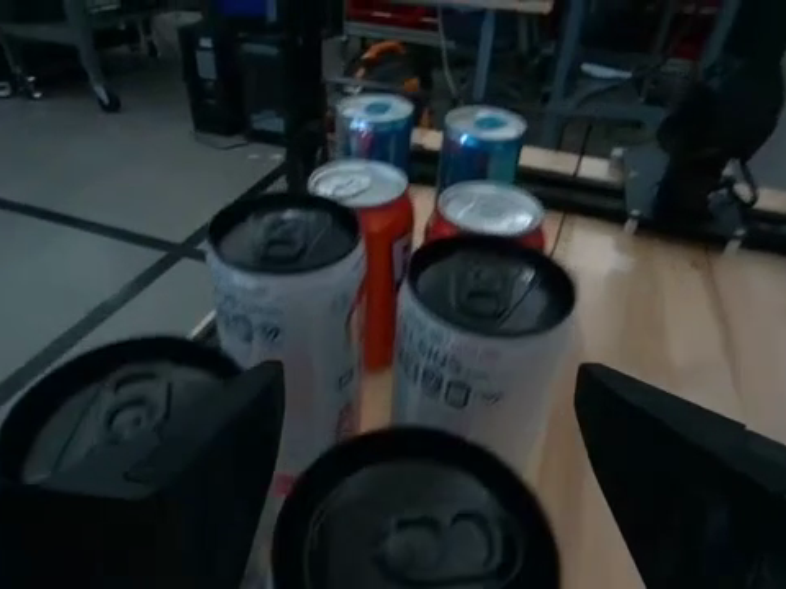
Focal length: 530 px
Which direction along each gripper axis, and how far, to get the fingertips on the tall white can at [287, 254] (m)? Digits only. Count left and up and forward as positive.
[0.046, 0.010, 0.073]

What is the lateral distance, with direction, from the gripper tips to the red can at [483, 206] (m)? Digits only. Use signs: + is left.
-0.035

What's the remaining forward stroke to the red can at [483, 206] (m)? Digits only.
0.177

